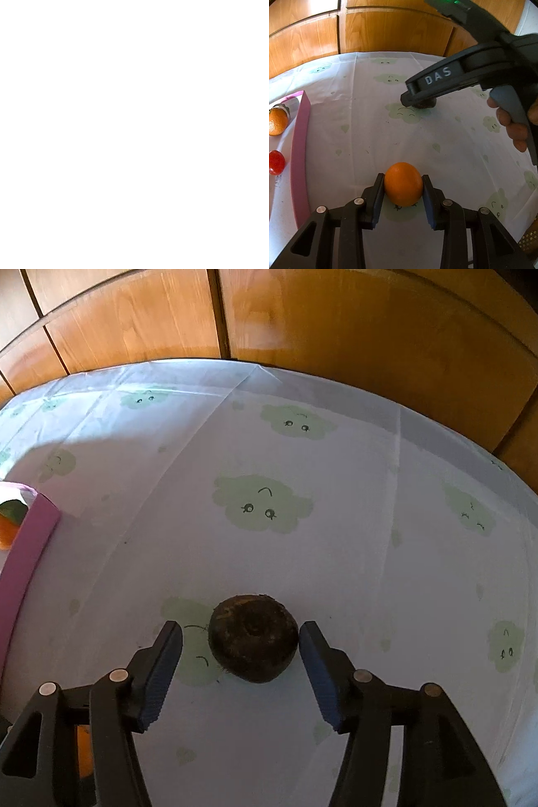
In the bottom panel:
Operator: From where this photo was taken, how far away is the dark brown round fruit at (252, 637) (m)?
Robot: Looking through the camera, the dark brown round fruit at (252, 637) is about 0.110 m away.
Operator: From where this photo was taken, how far away is the spot at (202, 756) (m)?
Robot: In camera coordinates, the spot at (202, 756) has a depth of 0.097 m.
Operator: How far back is the spot at (284, 472) relative to the spot at (299, 658), as seen by the camera (m)?
Robot: Relative to the camera, the spot at (284, 472) is deeper than the spot at (299, 658) by 0.054 m.
Operator: Which is more close to camera, the spot at (326, 759) or the spot at (232, 470)?
Robot: From the camera's viewpoint, the closer of the spot at (326, 759) and the spot at (232, 470) is the spot at (326, 759).
Operator: What is the distance between the camera and the spot at (109, 461) (m)?
Robot: The distance between the lens and the spot at (109, 461) is 0.185 m.
Operator: How far is the spot at (299, 658) from the dark brown round fruit at (252, 637) (m)?
Robot: The distance from the spot at (299, 658) to the dark brown round fruit at (252, 637) is 0.037 m.
Operator: How far does the camera sit from the spot at (79, 455) (m)?
Robot: In camera coordinates, the spot at (79, 455) has a depth of 0.190 m.
Operator: Checking: how far is the spot at (109, 461) from the spot at (326, 759) (m)?
Robot: The estimated distance from the spot at (326, 759) to the spot at (109, 461) is 0.274 m.
